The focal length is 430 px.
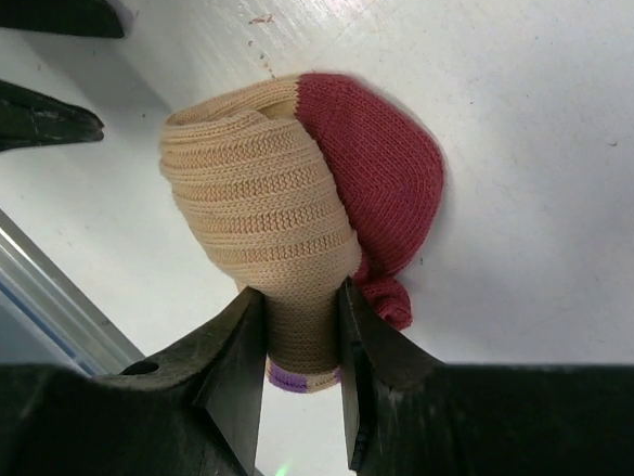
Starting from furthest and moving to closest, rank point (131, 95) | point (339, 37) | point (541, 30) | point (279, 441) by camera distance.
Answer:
point (279, 441) > point (131, 95) > point (339, 37) > point (541, 30)

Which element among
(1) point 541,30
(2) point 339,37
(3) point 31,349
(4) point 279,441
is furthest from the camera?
(3) point 31,349

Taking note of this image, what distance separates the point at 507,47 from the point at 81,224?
0.732 ft

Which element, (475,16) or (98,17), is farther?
(98,17)

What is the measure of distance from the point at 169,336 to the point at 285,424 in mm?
89

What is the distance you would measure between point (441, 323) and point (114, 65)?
0.16 meters

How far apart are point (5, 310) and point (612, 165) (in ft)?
1.32

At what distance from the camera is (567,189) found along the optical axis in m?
0.12

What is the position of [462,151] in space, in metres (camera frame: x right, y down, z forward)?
(0.044, -0.026, 0.128)

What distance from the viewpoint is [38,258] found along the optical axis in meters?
0.28

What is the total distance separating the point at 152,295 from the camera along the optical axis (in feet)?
0.80

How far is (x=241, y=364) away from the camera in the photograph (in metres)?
0.09

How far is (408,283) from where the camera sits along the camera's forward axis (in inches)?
6.47

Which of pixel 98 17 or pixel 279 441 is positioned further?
pixel 279 441

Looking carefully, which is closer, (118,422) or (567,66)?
(118,422)

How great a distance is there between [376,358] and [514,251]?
82mm

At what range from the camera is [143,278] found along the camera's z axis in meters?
0.24

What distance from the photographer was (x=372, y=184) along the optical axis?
129 millimetres

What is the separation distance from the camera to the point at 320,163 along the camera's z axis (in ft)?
0.40

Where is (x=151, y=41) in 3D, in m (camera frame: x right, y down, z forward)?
(-0.060, -0.071, 0.152)

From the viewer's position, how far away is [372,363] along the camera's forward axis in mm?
76

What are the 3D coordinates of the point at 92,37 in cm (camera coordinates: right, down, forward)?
(-8.1, -7.3, 15.2)
